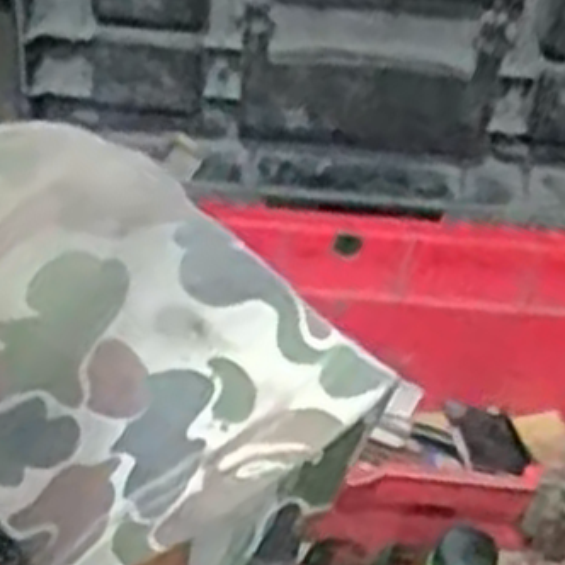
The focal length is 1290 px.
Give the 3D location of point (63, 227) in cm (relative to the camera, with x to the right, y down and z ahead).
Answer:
(-6.4, -1.6, 37.7)

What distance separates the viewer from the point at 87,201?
1.240 feet

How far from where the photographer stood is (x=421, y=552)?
0.779m

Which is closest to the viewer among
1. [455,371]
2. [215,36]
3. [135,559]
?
[135,559]

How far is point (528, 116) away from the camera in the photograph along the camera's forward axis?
0.825m

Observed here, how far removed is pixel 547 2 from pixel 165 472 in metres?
0.494

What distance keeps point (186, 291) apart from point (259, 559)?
0.145 meters

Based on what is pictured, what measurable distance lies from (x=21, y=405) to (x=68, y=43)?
0.484 m

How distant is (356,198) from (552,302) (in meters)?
0.145

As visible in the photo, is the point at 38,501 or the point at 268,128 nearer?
the point at 38,501

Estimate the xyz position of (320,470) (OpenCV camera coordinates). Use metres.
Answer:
(0.014, 0.069, 0.473)

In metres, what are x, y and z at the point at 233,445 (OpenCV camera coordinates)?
(-0.015, 0.051, 0.402)

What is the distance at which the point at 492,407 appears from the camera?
91.6cm

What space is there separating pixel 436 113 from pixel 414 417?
218 mm

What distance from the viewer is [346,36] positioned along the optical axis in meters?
0.827

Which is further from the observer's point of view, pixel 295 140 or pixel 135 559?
pixel 295 140

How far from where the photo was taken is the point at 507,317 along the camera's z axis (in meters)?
0.861

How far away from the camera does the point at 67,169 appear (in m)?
0.382

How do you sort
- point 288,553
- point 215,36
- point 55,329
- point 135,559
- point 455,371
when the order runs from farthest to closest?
point 455,371 > point 215,36 > point 288,553 > point 135,559 > point 55,329

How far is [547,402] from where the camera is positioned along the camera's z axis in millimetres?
899

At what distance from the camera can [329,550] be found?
770 millimetres

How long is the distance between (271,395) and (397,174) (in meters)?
0.487

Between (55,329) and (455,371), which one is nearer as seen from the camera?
(55,329)
